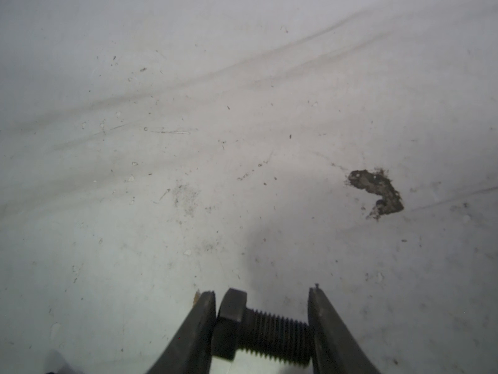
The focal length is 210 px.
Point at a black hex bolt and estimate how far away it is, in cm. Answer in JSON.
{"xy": [266, 334], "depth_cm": 8.3}
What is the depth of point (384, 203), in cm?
12.0
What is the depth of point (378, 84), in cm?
13.5
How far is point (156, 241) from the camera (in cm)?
14.2
